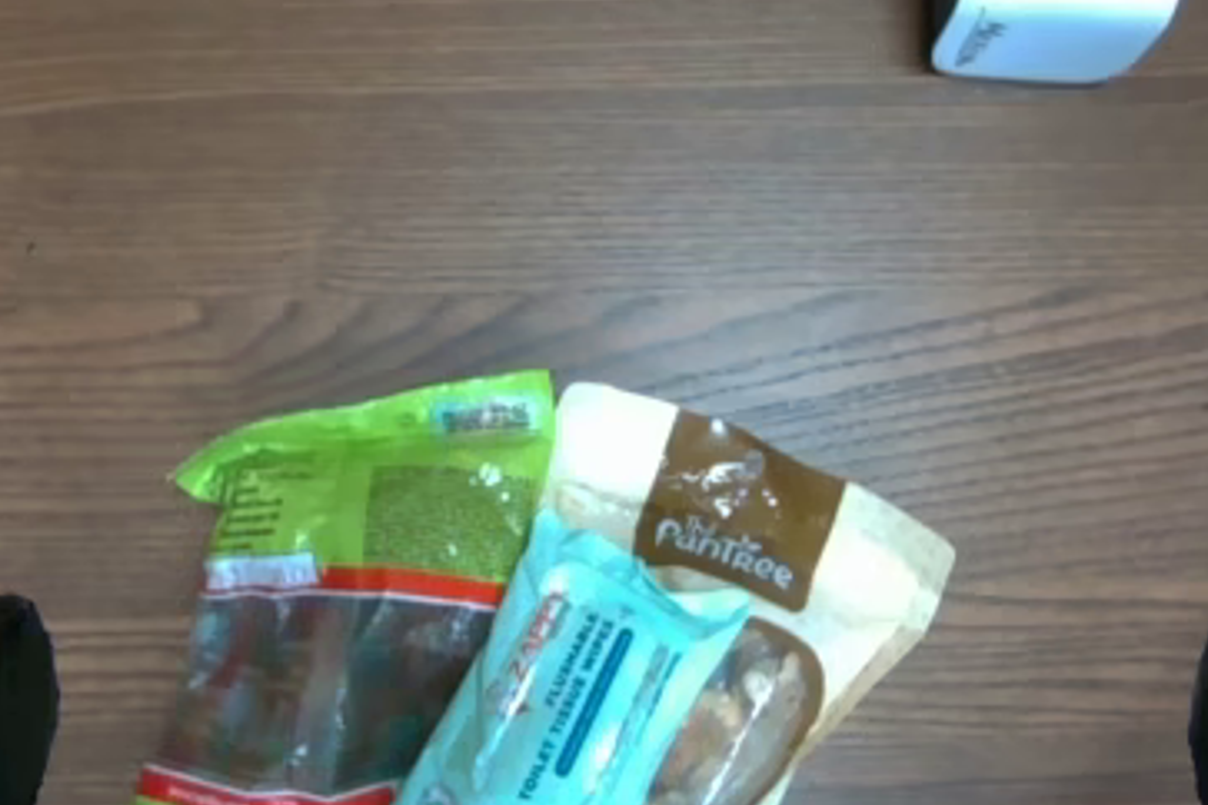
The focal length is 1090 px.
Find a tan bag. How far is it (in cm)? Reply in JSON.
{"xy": [740, 520], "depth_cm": 41.1}
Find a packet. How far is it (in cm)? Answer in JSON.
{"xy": [607, 646], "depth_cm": 35.8}
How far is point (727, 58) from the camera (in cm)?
47.6
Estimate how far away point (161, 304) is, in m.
0.438
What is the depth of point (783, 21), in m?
0.482
